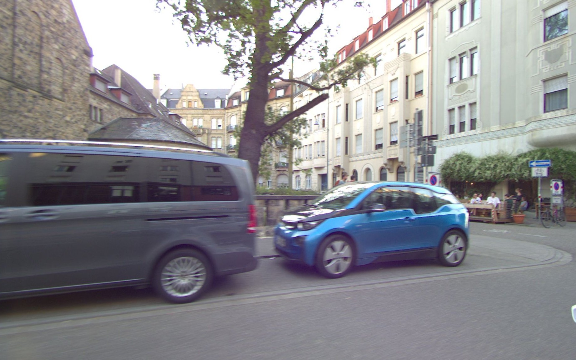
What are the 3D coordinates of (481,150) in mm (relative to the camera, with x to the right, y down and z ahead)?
(12659, -1851, 20115)

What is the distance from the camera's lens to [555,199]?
1625 cm

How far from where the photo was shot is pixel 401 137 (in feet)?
35.3

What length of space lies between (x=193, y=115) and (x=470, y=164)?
51.9 metres

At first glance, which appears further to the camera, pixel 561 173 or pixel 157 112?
pixel 157 112

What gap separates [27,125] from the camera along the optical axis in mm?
17724

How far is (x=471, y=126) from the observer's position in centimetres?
2124

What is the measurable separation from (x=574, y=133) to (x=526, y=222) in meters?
5.10

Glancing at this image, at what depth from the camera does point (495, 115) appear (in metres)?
19.3

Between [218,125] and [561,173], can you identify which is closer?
[561,173]

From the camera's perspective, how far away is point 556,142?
16.2m

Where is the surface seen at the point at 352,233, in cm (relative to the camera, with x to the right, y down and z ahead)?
(107, 86, 510)

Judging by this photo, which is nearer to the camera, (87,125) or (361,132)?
(87,125)

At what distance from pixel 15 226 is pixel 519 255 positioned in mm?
8636

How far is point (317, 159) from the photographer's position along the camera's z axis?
40636mm

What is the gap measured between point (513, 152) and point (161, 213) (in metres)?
19.6

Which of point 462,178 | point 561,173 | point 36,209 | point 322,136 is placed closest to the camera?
point 36,209

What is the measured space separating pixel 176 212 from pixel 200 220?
31 cm

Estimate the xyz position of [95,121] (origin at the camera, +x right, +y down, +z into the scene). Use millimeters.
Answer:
(-16878, -4911, 27125)

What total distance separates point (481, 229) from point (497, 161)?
29.8 feet

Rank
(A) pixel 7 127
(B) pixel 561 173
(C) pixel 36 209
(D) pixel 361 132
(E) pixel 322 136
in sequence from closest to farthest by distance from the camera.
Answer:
(C) pixel 36 209
(B) pixel 561 173
(A) pixel 7 127
(D) pixel 361 132
(E) pixel 322 136

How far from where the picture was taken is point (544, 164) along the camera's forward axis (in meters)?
15.4

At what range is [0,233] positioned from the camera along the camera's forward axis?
3118 mm
